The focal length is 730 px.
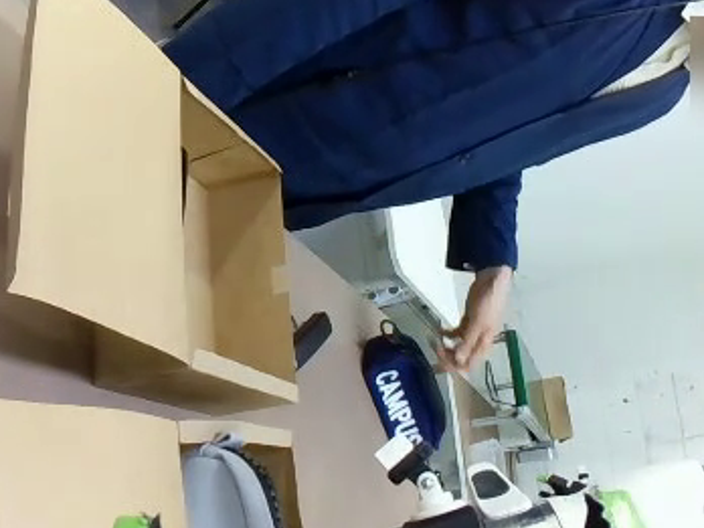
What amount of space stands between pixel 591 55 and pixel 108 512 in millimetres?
685

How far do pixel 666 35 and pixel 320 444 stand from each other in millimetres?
644

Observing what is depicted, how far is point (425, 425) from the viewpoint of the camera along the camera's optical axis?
1182 millimetres

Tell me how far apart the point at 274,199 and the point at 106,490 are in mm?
413

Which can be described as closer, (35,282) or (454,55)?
(35,282)

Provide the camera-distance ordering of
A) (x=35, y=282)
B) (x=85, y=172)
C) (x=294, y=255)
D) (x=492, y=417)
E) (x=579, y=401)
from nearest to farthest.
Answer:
(x=35, y=282)
(x=85, y=172)
(x=294, y=255)
(x=492, y=417)
(x=579, y=401)

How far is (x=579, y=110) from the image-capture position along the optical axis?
0.85m

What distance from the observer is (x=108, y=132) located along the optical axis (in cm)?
44.7

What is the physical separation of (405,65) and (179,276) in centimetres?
42.6

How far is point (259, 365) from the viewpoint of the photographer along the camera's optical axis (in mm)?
675

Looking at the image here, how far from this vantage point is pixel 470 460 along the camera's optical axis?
2.09m

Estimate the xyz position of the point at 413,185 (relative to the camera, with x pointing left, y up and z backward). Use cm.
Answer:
(-7.9, 10.2, -94.3)

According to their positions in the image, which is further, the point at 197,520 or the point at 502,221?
the point at 502,221

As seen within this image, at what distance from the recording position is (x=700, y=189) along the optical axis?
3.27 meters

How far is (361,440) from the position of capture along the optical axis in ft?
3.35

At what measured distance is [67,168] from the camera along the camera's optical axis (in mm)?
390

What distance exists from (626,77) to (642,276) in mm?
3059

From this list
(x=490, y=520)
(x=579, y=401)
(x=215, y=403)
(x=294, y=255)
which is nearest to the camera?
(x=490, y=520)

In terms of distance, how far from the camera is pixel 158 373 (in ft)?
1.66

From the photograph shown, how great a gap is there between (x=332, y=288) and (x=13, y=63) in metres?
0.63

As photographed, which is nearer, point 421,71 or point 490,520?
point 490,520

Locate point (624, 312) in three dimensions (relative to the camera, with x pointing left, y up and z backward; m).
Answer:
(-1.399, -0.231, -3.596)

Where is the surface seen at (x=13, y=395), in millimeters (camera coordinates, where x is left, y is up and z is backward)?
(217, -81, -430)
